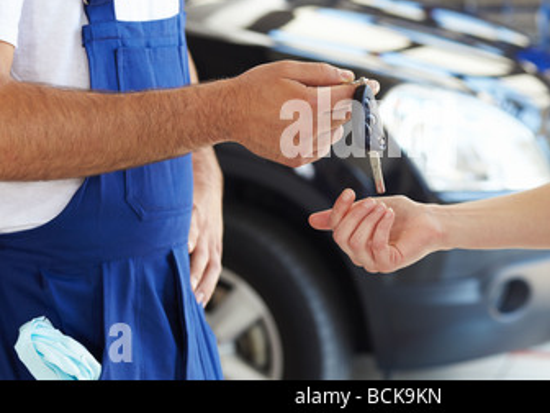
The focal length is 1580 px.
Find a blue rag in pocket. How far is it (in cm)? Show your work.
Pixel: (54, 353)
Edge pixels: (18, 333), (99, 377)
Size in pixels = √((99 - 18)² + (377 - 333)²) = 92 px
Actual size ≈ 8.5 cm
Distance = focal length · actual size / size in pixels = 1580 · 8.5 / 92 = 146.0 cm
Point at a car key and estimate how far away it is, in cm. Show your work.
Pixel: (369, 130)
Edge pixels: (360, 79), (382, 194)
Size in pixels = √((382 - 360)² + (194 - 79)²) = 117 px
Actual size ≈ 10.1 cm
Distance = focal length · actual size / size in pixels = 1580 · 10.1 / 117 = 136.4 cm
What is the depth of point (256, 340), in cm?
218.8
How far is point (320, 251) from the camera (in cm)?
217.2
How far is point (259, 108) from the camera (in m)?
1.383
